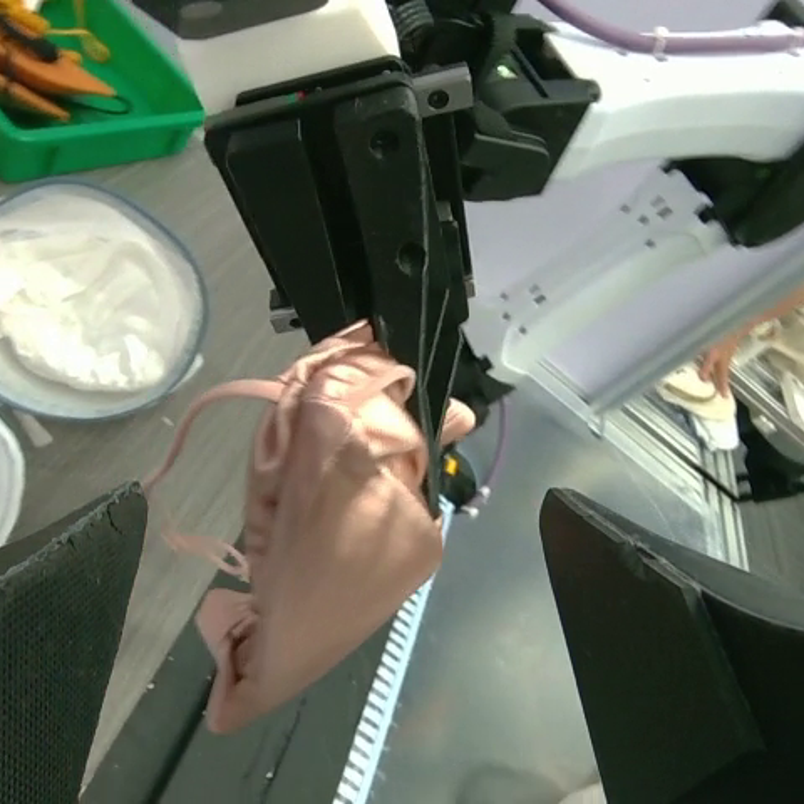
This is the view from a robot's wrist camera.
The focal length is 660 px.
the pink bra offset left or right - 2 millimetres left.
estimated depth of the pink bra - 157 millimetres.
